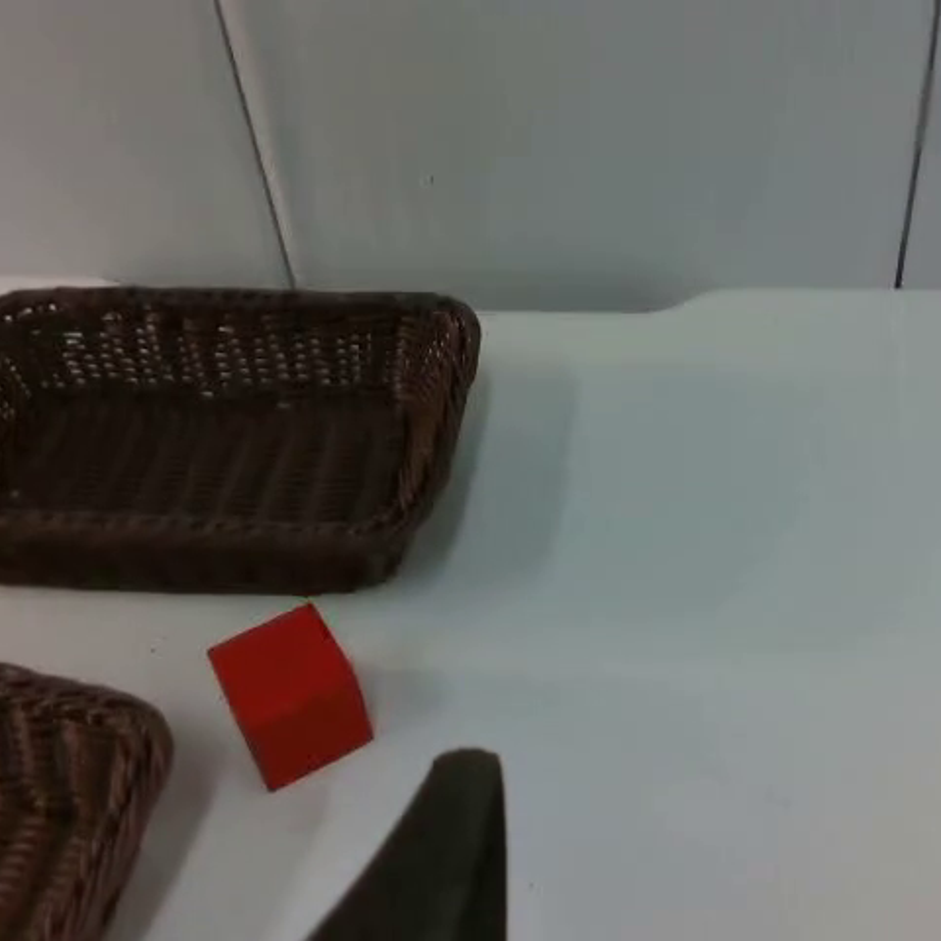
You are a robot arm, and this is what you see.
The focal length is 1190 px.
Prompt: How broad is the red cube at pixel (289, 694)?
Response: roughly 0.050 m

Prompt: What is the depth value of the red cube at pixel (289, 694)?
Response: roughly 0.491 m

